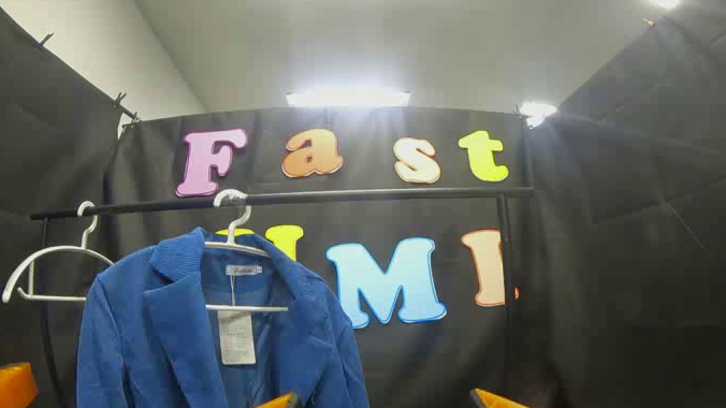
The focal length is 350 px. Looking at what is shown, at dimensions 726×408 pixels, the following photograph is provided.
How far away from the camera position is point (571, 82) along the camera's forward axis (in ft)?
8.66

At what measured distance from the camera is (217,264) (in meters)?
0.44

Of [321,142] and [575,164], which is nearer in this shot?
[575,164]

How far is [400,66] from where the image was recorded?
107.74 inches

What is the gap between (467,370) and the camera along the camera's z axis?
2.878 ft

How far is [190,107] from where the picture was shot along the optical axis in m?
2.92

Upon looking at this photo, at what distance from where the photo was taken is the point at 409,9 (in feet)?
6.87

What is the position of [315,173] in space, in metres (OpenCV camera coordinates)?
(-0.171, -0.126, 1.218)

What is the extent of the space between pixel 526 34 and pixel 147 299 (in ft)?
9.57

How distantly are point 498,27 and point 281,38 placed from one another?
165.6 cm

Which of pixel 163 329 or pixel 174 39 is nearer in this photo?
pixel 163 329

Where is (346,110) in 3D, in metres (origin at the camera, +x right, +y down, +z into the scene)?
(-0.073, -0.450, 1.397)

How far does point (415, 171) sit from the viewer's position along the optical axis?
1245 millimetres

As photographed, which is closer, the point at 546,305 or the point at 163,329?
the point at 163,329

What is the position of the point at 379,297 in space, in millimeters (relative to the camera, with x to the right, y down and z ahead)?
(48, 313, 976)

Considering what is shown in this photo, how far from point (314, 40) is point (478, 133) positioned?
1784 mm

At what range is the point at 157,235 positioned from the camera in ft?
3.43

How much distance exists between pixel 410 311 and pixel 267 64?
2622mm

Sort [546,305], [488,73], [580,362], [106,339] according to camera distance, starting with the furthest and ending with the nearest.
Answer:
[488,73] > [546,305] > [580,362] > [106,339]

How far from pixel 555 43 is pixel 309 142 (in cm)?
232.9

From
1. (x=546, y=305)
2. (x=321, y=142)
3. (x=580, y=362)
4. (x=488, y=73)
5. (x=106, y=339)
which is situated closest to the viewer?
(x=106, y=339)

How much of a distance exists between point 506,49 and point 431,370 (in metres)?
2.72

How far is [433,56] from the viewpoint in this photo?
102.09 inches
